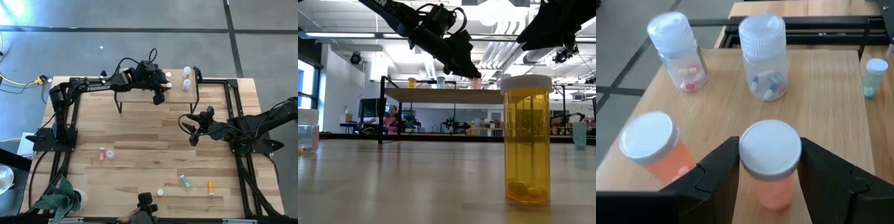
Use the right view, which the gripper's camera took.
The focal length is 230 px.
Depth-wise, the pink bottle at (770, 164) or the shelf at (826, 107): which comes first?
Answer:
the pink bottle
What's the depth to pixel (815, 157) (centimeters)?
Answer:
~8.2 cm
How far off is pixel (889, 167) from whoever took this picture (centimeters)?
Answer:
~27.9 cm
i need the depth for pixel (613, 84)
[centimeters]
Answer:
~184.6 cm
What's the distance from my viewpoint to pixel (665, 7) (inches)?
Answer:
~100.5 in
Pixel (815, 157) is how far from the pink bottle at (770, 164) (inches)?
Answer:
~0.7 in
